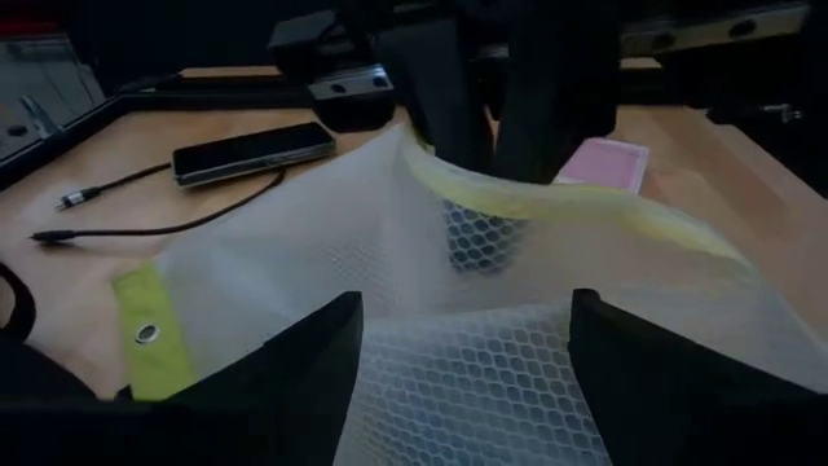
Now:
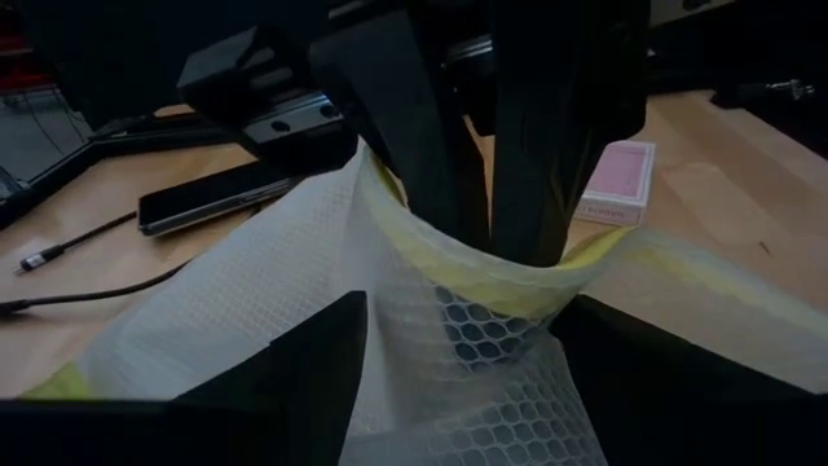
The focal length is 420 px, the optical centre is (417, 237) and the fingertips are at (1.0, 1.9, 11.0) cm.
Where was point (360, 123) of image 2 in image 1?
[407, 96]
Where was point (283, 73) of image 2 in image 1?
[347, 46]
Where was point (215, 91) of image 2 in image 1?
[294, 53]
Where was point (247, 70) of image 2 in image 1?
[325, 40]
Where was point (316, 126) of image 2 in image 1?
[366, 92]
